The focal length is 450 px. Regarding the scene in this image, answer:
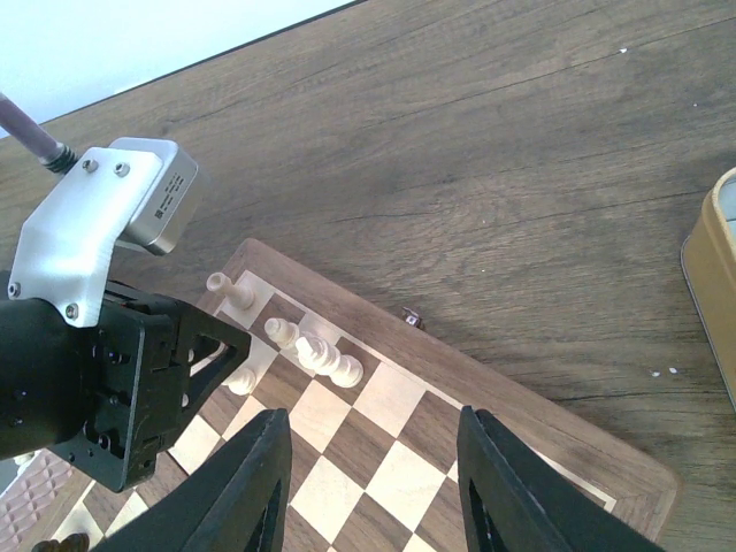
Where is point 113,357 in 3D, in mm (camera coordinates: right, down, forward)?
(-92, 30, 162)

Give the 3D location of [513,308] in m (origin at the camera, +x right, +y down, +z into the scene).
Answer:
(0.087, 0.019, 0.263)

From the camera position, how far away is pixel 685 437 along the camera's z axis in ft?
0.68

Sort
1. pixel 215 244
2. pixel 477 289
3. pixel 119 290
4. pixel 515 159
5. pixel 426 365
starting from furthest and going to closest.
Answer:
pixel 215 244 → pixel 515 159 → pixel 477 289 → pixel 426 365 → pixel 119 290

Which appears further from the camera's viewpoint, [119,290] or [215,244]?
[215,244]

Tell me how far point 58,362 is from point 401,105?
305mm

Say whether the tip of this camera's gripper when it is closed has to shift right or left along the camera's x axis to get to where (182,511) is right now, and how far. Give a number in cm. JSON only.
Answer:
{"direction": "left", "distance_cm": 2.5}

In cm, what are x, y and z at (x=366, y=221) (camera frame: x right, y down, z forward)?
(0.0, -4.0, 32.9)

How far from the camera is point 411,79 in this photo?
376 mm

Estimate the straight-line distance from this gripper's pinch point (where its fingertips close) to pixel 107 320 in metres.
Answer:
0.12

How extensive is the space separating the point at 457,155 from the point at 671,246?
0.485ft

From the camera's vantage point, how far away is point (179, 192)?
0.18 metres

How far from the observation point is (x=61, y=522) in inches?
11.15

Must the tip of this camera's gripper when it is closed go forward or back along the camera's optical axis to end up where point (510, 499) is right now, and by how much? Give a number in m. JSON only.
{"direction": "back", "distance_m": 0.032}

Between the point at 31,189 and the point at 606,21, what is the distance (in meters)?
0.62

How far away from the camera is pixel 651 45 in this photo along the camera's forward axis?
304 mm

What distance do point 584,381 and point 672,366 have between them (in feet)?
0.14

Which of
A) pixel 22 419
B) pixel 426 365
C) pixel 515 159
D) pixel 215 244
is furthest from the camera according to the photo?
pixel 215 244

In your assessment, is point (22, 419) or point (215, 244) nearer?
point (22, 419)

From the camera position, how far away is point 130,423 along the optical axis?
6.24 inches

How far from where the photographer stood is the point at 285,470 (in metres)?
0.09

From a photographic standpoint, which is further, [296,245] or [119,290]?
[296,245]

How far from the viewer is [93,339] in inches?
6.56

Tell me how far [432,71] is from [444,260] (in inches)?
6.98

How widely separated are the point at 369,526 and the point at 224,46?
0.54 meters

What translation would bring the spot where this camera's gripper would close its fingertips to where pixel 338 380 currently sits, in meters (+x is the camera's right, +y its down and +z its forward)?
(-0.016, 0.022, 0.146)

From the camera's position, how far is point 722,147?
25.7 centimetres
